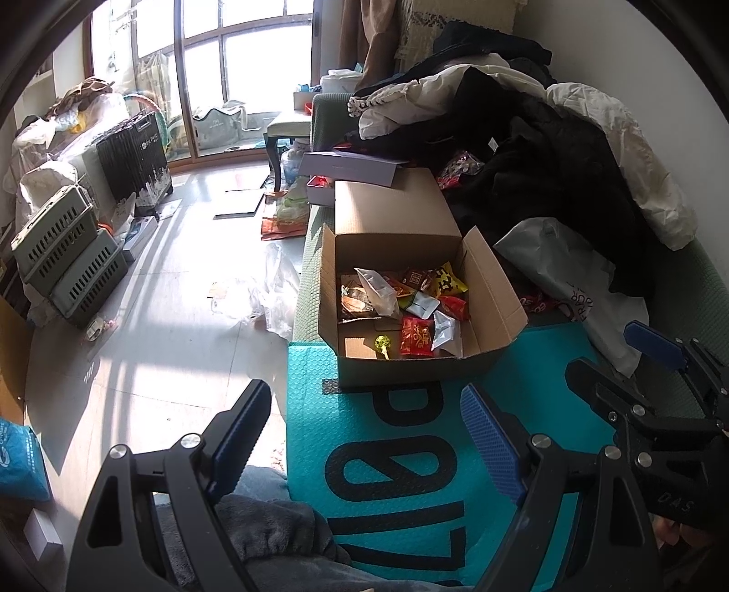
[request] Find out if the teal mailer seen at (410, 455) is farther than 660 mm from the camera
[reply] no
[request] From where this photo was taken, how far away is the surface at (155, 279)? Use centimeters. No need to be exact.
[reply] 101 cm
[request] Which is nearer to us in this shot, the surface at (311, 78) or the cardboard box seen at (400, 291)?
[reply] the cardboard box seen at (400, 291)
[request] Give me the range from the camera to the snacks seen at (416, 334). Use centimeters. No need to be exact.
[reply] 42 cm
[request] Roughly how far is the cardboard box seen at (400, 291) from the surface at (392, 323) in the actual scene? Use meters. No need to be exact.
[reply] 0.06 m
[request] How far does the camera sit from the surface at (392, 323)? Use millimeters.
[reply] 450 mm
